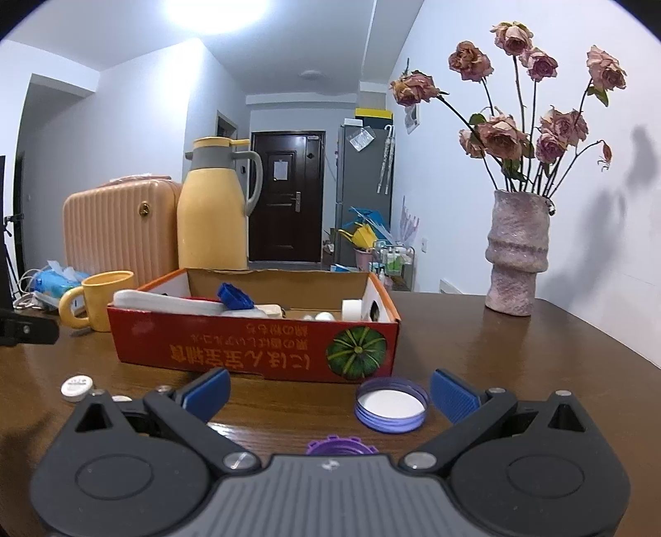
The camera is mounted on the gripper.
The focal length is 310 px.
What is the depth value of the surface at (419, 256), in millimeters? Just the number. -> 1977
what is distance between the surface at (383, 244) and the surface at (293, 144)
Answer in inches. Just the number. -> 117.1
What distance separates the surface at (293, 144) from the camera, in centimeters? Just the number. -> 436.3
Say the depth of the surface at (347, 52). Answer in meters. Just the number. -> 2.595
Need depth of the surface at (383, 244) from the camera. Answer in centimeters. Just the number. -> 237.9
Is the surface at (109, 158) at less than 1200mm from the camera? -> no
